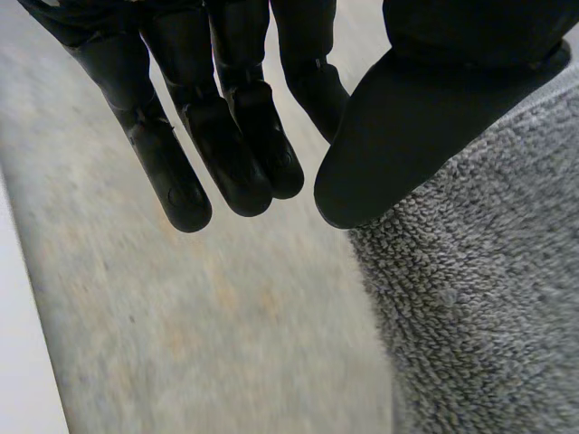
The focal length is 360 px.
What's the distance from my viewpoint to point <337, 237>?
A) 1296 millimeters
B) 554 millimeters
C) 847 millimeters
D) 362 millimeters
B
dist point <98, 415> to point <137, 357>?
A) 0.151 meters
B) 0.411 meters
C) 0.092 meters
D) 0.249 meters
C
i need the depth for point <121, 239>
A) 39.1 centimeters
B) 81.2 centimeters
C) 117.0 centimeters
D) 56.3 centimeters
D
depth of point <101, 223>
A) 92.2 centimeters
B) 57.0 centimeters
B
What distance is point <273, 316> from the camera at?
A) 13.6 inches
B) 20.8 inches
B
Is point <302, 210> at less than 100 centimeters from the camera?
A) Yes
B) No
A
